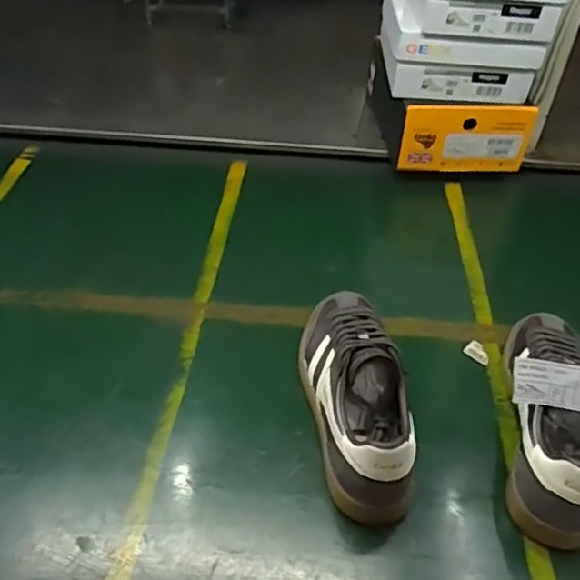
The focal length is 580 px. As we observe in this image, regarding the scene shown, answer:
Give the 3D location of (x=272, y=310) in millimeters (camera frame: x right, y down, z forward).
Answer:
(-22, 25, 717)

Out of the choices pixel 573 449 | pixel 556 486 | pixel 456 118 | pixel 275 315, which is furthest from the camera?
pixel 456 118

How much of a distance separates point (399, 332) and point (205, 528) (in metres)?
0.324

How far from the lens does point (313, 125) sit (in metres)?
1.059

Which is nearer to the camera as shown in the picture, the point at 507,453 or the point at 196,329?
the point at 507,453

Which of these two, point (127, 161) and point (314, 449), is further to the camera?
point (127, 161)

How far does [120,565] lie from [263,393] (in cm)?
21.2

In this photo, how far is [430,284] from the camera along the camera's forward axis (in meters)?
1.018

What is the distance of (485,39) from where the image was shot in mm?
815

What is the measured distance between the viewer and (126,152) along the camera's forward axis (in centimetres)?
96.9

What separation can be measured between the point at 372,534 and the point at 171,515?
178 mm

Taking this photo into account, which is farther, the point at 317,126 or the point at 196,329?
the point at 317,126

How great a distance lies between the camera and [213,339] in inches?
26.12

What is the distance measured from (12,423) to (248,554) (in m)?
0.270

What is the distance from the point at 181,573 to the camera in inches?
18.62

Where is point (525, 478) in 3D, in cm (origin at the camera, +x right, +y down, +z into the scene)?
(20.6, 16.5, 51.0)

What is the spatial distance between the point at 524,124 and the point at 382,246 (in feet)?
0.966

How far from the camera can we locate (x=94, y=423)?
1.927 feet

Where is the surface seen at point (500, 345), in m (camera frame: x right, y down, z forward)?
(0.247, 0.065, 0.684)

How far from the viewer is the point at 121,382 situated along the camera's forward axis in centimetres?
62.9

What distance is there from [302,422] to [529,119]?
60.6 centimetres

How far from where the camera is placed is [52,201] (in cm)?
87.2

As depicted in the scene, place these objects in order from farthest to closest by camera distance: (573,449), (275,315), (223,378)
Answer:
1. (275,315)
2. (223,378)
3. (573,449)
